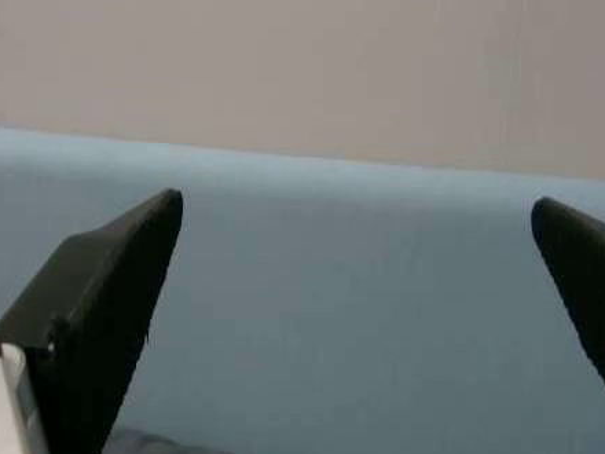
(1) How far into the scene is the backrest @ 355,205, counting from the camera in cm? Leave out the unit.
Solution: 63.9
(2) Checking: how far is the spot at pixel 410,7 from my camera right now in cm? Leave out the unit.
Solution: 65.1
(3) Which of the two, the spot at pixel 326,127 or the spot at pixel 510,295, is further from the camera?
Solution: spot at pixel 326,127
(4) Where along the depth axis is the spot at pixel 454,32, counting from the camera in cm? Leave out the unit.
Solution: 64.6
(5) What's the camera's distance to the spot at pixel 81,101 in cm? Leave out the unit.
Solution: 77.4
